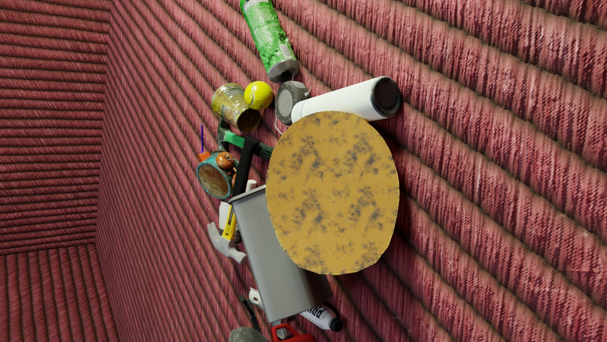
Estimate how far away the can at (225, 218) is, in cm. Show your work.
Opposite edges: (221, 201), (236, 244)
True size parallel to the image plane ≈ 12.2 cm
Apparent size = √((236 − 221)² + (244 − 201)²) = 46 px
Focal length ≈ 440 px
Distance from the camera = focal length × true size / apparent size = 440 × 12.2 / 46 = 116.7 cm
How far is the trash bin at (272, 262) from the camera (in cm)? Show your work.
Opposite edges: (255, 188), (301, 312)
True size parallel to the image plane ≈ 24.8 cm
Apparent size = √((301 − 255)² + (312 − 188)²) = 132 px
Distance from the camera = focal length × true size / apparent size = 440 × 24.8 / 132 = 82.7 cm
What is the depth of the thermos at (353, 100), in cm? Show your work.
Opposite edges: (293, 122), (400, 91)
True size parallel to the image plane ≈ 19.5 cm
Apparent size = √((400 − 293)² + (122 − 91)²) = 111 px
Distance from the camera = focal length × true size / apparent size = 440 × 19.5 / 111 = 77.3 cm
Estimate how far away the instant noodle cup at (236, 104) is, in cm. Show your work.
Opposite edges: (219, 87), (250, 131)
True size parallel to the image plane ≈ 13.3 cm
Apparent size = √((250 − 219)² + (131 − 87)²) = 54 px
Distance from the camera = focal length × true size / apparent size = 440 × 13.3 / 54 = 108.4 cm
